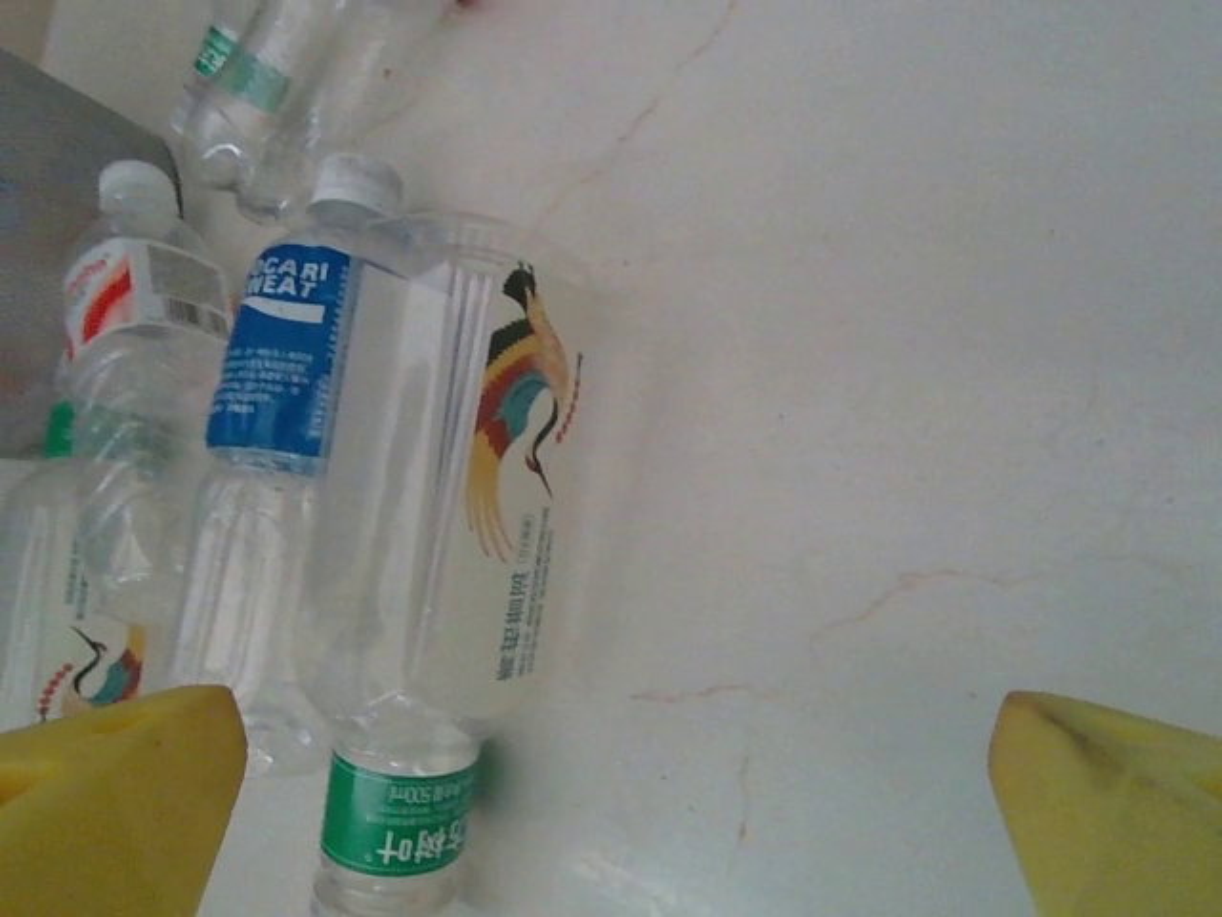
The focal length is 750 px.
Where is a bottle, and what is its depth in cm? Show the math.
Position in the image: (270, 421)
Endpoints: (246, 721), (321, 169)
Size in pixels = √((321 − 246)² + (721 − 169)²) = 557 px
Real size ≈ 18.7 cm
Depth = focal length × real size / size in pixels = 750 × 18.7 / 557 = 25.2 cm
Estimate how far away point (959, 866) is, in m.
0.16
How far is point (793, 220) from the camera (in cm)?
20.6
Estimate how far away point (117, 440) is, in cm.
28.9
